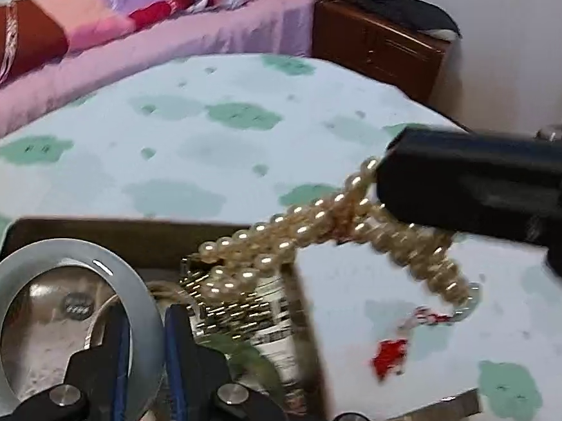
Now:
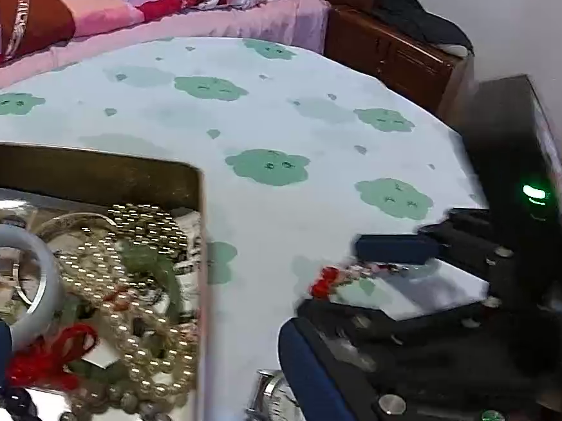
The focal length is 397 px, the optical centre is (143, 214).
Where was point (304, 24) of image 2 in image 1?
[291, 20]
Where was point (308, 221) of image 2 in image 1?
[369, 260]
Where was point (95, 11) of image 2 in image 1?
[85, 25]
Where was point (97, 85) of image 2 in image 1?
[125, 120]
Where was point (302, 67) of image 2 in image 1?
[325, 82]
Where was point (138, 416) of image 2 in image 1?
out of view
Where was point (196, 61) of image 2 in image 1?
[220, 84]
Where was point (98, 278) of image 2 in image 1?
hidden
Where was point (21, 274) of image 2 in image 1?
hidden
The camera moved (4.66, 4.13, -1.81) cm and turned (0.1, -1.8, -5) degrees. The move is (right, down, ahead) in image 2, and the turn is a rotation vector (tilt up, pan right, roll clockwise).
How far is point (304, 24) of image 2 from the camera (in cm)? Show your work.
Same point in image 1: (291, 20)
Lens distortion: too large to triangulate
Depth by eye ≈ 121.3 cm
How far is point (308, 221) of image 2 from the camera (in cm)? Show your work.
Same point in image 1: (369, 260)
Lens distortion: too large to triangulate
Depth by eye ≈ 25.2 cm
